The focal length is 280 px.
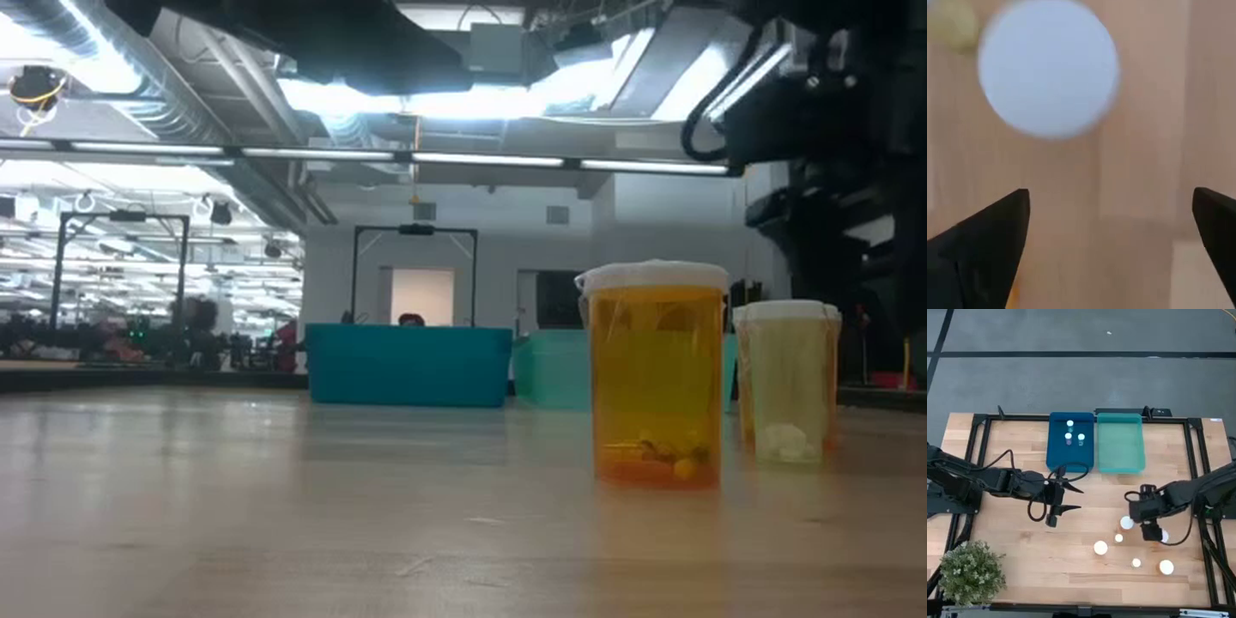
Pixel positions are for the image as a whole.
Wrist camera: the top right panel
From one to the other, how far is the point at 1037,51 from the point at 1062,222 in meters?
0.106

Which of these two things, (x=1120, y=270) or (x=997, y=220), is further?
(x=1120, y=270)

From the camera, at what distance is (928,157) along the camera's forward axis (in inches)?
6.30

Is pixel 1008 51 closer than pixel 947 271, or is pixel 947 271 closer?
pixel 947 271

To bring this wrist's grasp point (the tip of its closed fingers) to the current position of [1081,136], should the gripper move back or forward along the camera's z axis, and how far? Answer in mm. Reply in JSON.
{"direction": "forward", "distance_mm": 49}

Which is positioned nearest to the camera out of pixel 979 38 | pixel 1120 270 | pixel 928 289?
pixel 928 289

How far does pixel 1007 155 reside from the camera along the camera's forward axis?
160 millimetres

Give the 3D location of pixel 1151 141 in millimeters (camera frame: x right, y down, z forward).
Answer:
(41, -7, 159)

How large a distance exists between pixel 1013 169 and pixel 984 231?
9.3 cm

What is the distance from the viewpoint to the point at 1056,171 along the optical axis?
0.161 m

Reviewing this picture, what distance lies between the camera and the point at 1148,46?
0.152 m

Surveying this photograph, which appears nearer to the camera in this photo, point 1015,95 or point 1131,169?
point 1015,95

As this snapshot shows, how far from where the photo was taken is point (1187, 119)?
0.157 metres

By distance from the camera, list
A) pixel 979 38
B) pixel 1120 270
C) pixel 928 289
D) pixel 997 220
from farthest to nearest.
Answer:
pixel 1120 270 → pixel 979 38 → pixel 997 220 → pixel 928 289

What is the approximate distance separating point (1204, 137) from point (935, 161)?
0.514 ft

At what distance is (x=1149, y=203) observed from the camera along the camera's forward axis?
0.164 metres

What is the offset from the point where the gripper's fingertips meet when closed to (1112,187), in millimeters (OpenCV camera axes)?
(6, 2, 54)

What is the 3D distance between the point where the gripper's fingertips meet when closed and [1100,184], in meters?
0.053

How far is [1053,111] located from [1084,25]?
0.030m

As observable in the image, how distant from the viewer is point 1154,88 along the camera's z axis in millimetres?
155

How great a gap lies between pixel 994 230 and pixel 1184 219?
0.127 meters

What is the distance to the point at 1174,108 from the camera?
157 millimetres

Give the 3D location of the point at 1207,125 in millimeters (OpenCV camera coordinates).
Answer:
(73, -17, 158)

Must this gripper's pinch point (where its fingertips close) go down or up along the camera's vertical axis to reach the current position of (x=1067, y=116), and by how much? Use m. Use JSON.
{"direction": "up", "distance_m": 0.030}

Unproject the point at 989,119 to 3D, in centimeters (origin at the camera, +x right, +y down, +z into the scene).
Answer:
(-5.2, -2.0, 15.7)

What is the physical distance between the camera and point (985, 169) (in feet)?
0.528

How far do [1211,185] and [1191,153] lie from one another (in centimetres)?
2.4
